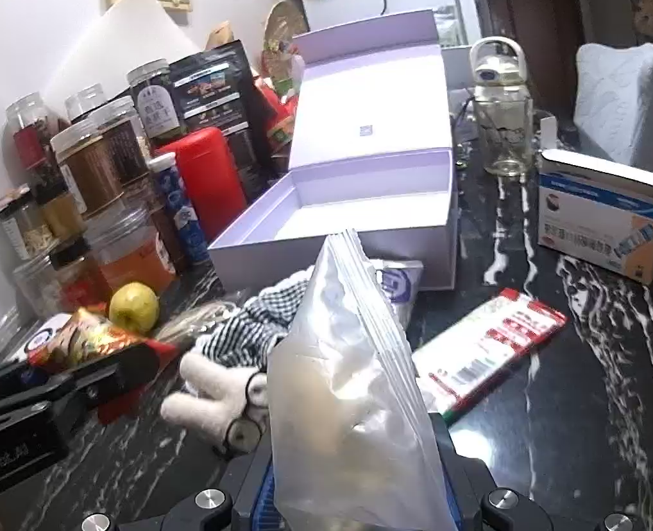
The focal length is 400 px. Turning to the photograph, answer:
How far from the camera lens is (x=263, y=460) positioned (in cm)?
8.8

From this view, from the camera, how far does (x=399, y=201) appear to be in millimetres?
490

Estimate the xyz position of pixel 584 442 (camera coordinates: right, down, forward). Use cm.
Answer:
(13.7, 9.1, 16.2)

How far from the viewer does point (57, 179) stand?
0.444 m

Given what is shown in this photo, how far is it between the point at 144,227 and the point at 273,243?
16.8 centimetres

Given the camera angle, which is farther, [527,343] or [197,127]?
[197,127]

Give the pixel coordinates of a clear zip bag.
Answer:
(359, 394)

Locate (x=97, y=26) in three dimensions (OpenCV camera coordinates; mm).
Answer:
(-397, -426, 507)

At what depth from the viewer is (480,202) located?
1.469 ft

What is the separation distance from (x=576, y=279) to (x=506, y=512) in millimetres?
277

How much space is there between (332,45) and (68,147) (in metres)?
0.423

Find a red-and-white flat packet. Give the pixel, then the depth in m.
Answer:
[494, 349], 0.229 m

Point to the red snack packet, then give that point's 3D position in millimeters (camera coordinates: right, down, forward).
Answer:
(96,342), at (-106, 31, 156)

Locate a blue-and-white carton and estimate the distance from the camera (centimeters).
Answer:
(603, 214), 26.3 centimeters

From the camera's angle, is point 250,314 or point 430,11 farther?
point 430,11

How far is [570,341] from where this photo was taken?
226 millimetres

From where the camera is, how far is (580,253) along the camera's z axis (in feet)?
0.973

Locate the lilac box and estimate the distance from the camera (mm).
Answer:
[365, 214], 482 mm

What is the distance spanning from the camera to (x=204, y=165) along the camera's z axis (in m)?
0.478

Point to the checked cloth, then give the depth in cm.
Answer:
(250,329), 23.2 cm

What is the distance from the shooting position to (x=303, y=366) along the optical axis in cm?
10.4

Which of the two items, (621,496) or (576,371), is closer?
(621,496)

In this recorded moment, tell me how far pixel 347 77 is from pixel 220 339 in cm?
48.1
